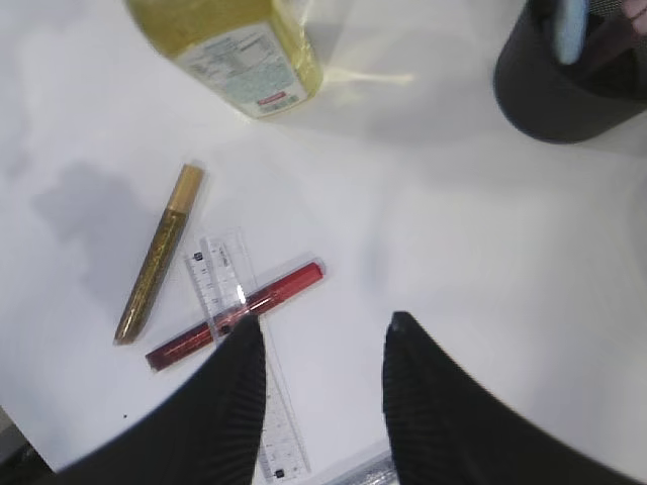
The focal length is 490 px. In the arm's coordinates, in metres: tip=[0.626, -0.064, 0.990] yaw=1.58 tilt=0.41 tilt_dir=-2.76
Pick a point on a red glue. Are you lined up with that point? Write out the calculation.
Red glue: pixel (292, 283)
Spot straight below the gripper: (363, 248)
Error right in the picture ≈ -0.044 m
Error up in the picture ≈ -0.021 m
Picture right, in the arm's axes = (cos(yaw), sin(yaw)) = (cos(1.58), sin(1.58)) = (-0.009, 1.000)
Picture up, in the arm's axes = (-sin(yaw), cos(yaw)) = (-1.000, -0.009)
Move = error right × picture right + error up × picture up = -0.044 × (-0.009, 1.000) + (-0.021) × (-1.000, -0.009) = (0.021, -0.044) m
New position = tip + move = (0.626, -0.064) + (0.021, -0.044) = (0.647, -0.108) m
Length of the move = √(0.021² + (-0.044)²) = 0.049 m
Lined up (within 0.02 m)? 0.049 ≥ 0.02, so no
